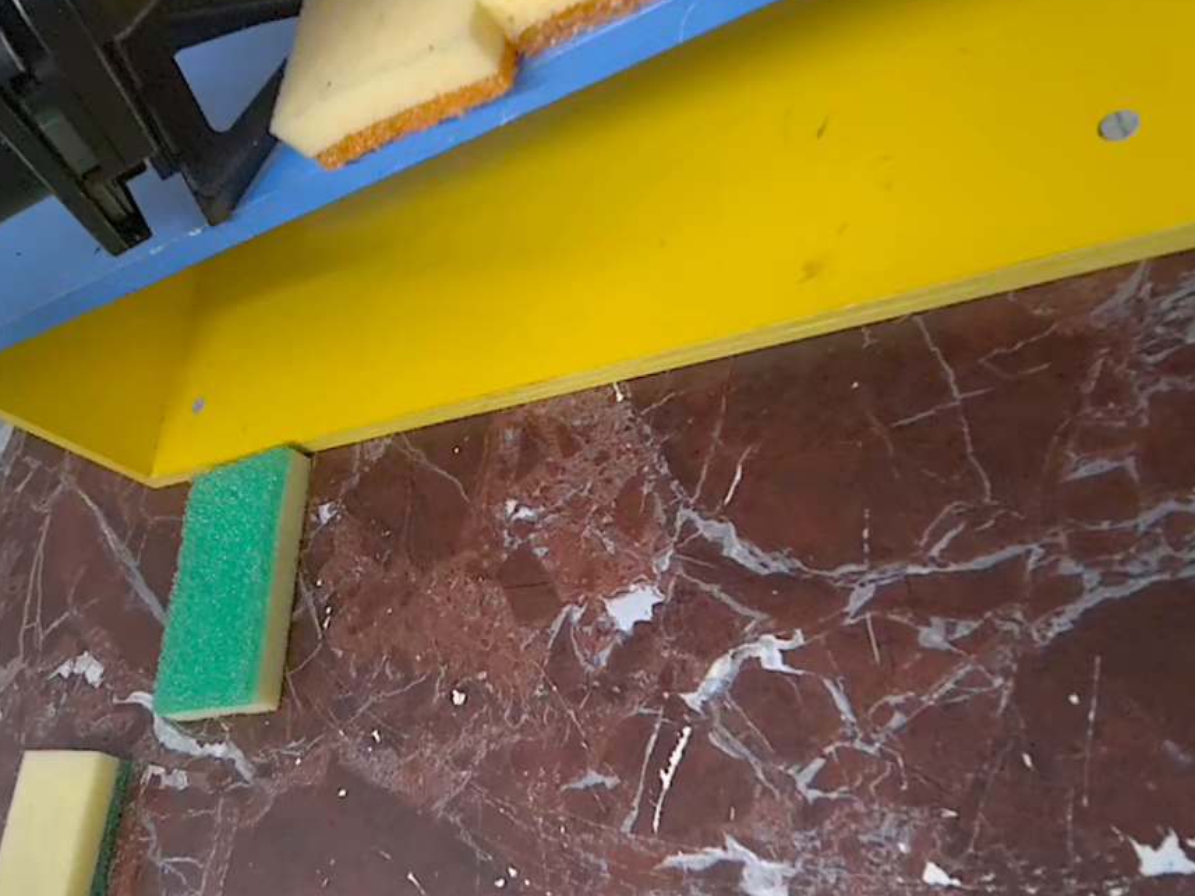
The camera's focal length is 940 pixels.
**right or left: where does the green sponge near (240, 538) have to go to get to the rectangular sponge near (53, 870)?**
left

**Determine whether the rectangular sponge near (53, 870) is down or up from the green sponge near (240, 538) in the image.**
down

